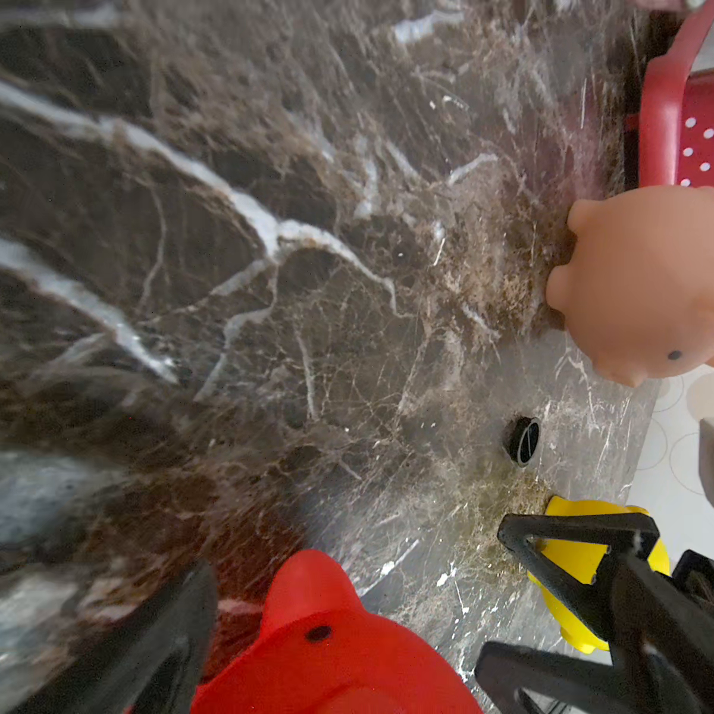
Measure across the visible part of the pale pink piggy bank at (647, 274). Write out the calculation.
Physical size: about 10.9 cm
Edges: (637, 189), (661, 377)
Size in the image = sqrt((661 - 637)^2 + (377 - 189)^2) = 190 px
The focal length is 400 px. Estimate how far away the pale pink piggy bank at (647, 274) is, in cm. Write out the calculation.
Depth = focal length * physical size / size in the image = 400 * 10.9 / 190 = 22.9 cm
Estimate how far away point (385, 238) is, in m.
0.153
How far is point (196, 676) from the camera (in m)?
0.087
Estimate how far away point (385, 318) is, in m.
0.162
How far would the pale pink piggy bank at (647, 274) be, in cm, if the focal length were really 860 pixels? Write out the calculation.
Depth = focal length * physical size / size in the image = 860 * 10.9 / 190 = 49.3 cm
